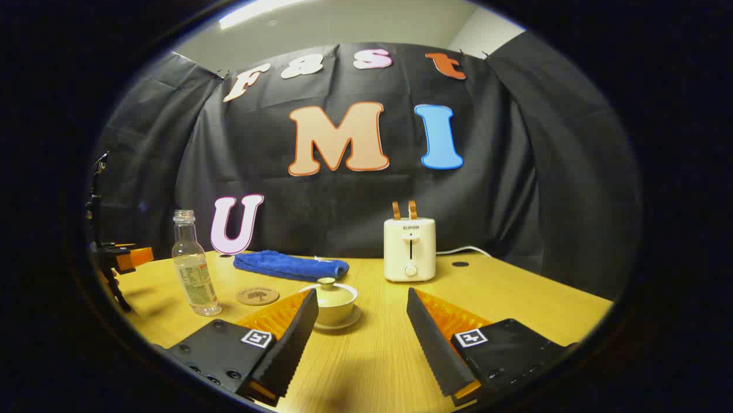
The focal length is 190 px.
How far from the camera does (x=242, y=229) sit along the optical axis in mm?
698

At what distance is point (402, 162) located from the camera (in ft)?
2.326

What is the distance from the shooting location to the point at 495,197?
0.652 metres

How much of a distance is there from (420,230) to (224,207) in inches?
35.15

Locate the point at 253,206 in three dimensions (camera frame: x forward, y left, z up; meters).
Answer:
(0.734, 0.509, 0.003)

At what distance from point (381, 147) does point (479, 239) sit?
1.934 ft

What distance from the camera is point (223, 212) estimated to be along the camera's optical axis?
0.732 m

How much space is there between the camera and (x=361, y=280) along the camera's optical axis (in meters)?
0.481

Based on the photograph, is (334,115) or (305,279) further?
(334,115)

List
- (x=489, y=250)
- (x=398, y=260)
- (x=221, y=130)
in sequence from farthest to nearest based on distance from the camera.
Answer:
1. (x=221, y=130)
2. (x=489, y=250)
3. (x=398, y=260)

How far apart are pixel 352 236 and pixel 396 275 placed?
13.08 inches

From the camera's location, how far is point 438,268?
532mm

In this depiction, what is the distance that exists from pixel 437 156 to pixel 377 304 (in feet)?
2.108

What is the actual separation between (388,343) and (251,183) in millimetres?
864

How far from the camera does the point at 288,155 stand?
0.733 meters

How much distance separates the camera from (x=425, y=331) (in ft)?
0.276

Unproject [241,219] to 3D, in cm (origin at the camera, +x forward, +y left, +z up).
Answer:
(75.3, 60.2, -6.9)

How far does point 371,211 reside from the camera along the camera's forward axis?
28.78 inches

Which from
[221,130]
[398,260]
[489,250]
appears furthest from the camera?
[221,130]

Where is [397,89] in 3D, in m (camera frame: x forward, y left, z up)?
(0.706, -0.142, 0.614)

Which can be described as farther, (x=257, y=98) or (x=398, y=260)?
(x=257, y=98)

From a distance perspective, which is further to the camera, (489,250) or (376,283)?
(489,250)

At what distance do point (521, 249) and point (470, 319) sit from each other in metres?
0.752
